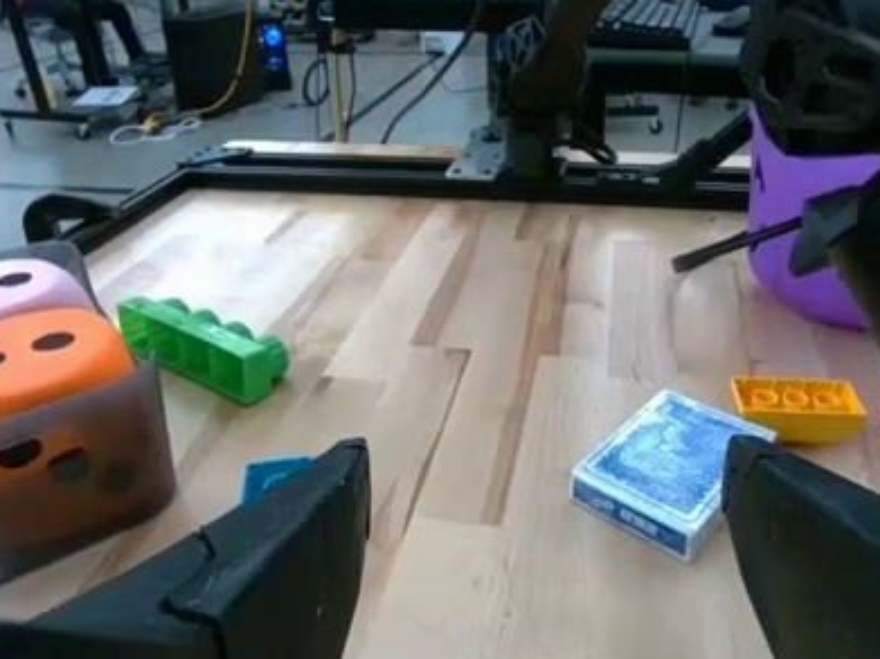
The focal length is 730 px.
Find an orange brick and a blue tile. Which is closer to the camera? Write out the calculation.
Orange brick: at (795, 399), depth ≈ 39.1 cm
Blue tile: at (662, 468), depth ≈ 34.8 cm
Comparison: 34.8 < 39.1
Answer: blue tile
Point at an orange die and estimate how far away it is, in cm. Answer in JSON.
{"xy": [28, 387], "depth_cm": 30.1}
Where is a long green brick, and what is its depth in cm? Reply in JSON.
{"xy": [201, 349], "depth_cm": 43.7}
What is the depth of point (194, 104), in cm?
435.3
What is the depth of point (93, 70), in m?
4.261
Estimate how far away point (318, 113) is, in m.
4.232
